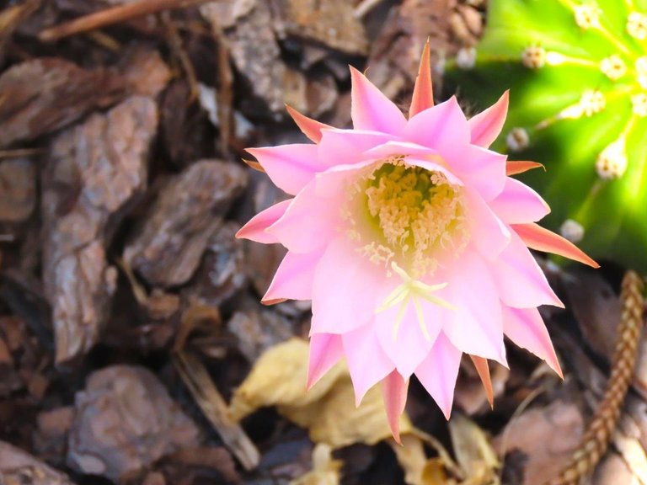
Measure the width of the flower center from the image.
My estimate is 3.0 centimeters.
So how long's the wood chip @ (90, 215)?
It comes to about 8.1 centimeters.
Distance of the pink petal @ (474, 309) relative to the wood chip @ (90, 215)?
It comes to 13.4 centimeters.
